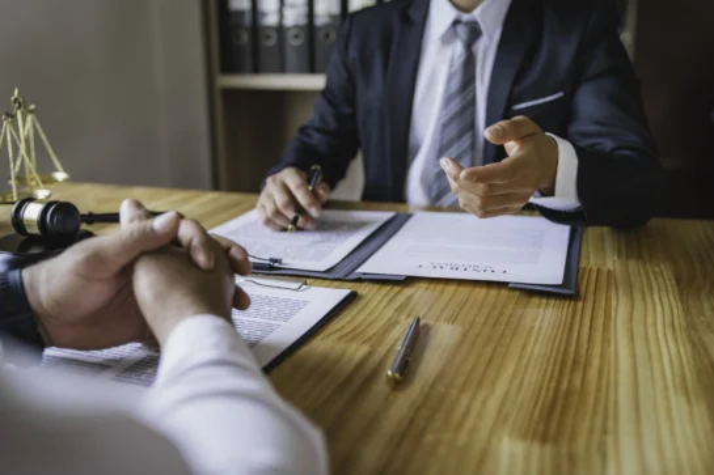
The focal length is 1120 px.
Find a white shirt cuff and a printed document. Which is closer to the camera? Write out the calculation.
White shirt cuff: at (203, 347), depth ≈ 87.6 cm
Printed document: at (253, 325), depth ≈ 107.9 cm
Compare the depths: 87.6 < 107.9
Closer to the camera: white shirt cuff
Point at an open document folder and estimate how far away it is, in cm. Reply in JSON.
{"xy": [417, 249], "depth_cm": 131.9}
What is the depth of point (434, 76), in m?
1.78
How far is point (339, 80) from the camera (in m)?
1.86
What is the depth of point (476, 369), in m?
1.00
